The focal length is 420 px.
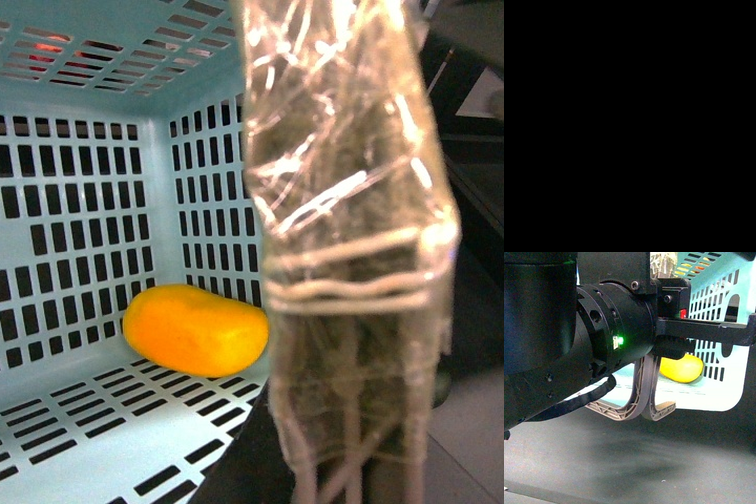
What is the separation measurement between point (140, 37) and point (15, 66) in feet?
0.220

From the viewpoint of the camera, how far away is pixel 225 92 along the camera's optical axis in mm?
282

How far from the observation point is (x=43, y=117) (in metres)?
0.264

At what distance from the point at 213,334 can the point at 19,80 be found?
18.8cm

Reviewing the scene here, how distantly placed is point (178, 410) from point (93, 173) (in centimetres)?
17.8

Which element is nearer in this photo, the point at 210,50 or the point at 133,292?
the point at 210,50

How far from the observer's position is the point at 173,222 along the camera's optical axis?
13.47 inches

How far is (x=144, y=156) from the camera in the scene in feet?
1.079

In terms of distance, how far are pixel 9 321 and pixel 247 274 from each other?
162 millimetres

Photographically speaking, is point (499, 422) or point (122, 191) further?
point (499, 422)

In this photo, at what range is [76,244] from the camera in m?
0.309

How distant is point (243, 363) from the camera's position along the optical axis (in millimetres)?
281

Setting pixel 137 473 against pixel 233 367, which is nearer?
pixel 137 473

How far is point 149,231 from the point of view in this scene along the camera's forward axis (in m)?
0.341

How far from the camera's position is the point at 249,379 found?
280 mm

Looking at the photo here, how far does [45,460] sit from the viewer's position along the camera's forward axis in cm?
22.7

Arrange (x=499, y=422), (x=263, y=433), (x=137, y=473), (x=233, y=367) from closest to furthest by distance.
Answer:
(x=263, y=433)
(x=137, y=473)
(x=233, y=367)
(x=499, y=422)

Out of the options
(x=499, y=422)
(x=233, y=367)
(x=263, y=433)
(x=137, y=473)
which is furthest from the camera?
(x=499, y=422)

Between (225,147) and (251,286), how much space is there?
0.096 m

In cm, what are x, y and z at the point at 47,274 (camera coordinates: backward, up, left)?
(-30.0, -1.6, 14.2)

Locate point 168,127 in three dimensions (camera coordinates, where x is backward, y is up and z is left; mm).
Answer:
(-325, 95, 64)

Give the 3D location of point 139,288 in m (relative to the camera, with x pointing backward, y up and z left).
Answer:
(-0.341, -0.029, 0.090)

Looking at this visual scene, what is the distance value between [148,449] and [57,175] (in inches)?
6.91
